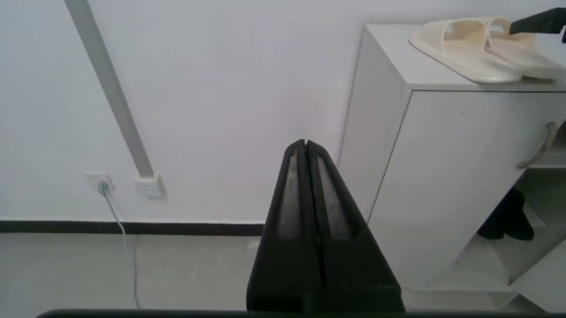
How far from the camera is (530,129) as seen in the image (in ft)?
1.30

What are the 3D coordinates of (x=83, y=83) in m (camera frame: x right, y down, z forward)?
(-0.419, -0.168, 0.606)

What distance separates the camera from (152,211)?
870 mm

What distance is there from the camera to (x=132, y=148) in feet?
2.29

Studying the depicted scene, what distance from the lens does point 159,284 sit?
836 mm

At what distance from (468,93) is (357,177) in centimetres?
26.4

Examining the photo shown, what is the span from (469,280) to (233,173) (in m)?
0.69

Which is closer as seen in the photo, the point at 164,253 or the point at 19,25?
the point at 19,25

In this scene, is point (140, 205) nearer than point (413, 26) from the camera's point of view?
No

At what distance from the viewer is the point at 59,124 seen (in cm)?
66.8

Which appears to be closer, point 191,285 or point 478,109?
point 478,109

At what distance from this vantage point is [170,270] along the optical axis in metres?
0.86

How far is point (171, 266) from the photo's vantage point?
86.9cm

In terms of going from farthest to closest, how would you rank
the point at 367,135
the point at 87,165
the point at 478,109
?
the point at 87,165 > the point at 367,135 > the point at 478,109

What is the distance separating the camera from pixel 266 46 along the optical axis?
1.870 ft

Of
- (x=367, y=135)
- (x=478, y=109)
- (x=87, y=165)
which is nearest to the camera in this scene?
(x=478, y=109)

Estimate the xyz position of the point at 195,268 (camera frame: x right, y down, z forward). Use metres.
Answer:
(-0.260, 0.324, 0.868)

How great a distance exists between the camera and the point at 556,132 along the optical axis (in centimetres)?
43.5

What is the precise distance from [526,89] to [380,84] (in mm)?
181

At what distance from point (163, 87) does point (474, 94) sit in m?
0.57

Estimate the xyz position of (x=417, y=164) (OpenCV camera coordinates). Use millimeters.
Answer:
(209, 3, 433)

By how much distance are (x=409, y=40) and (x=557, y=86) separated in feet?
0.67

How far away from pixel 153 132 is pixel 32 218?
0.56 metres
